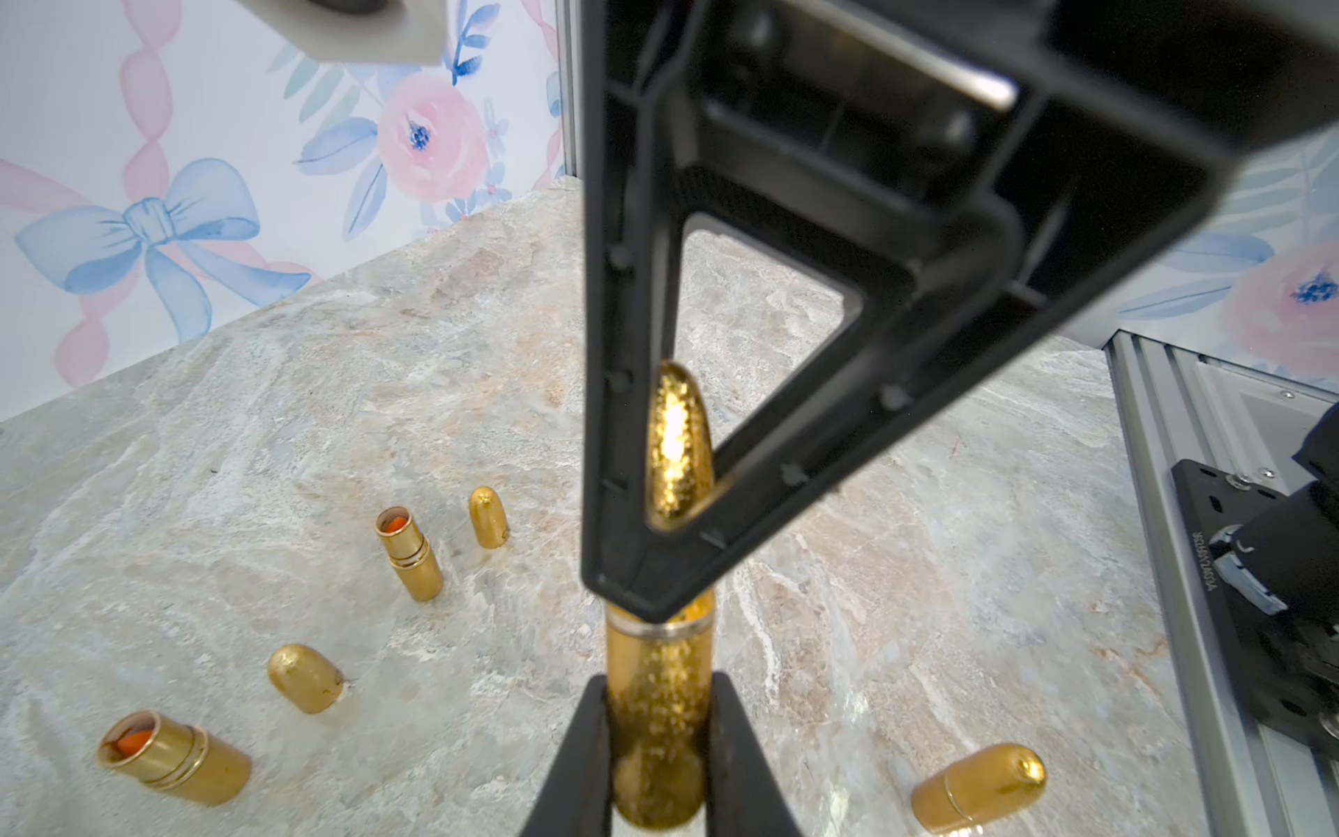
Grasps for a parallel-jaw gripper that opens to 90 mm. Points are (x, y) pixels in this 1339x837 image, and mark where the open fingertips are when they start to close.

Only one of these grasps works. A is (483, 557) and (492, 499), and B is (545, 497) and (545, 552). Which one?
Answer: A

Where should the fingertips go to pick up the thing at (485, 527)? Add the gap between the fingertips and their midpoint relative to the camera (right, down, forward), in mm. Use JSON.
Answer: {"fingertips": [[457, 502], [521, 559]], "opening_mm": 58, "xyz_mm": [-103, 60, 282]}

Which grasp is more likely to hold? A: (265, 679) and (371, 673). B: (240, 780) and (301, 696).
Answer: A

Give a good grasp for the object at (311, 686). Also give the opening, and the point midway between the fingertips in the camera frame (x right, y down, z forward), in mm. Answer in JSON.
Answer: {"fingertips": [[289, 725], [338, 649]], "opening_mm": 31, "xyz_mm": [-161, 115, 219]}

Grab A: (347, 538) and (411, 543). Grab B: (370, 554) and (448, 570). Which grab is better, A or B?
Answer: B

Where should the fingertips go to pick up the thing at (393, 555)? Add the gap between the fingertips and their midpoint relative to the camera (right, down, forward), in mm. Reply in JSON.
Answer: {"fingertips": [[370, 582], [451, 534]], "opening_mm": 41, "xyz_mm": [-128, 65, 244]}

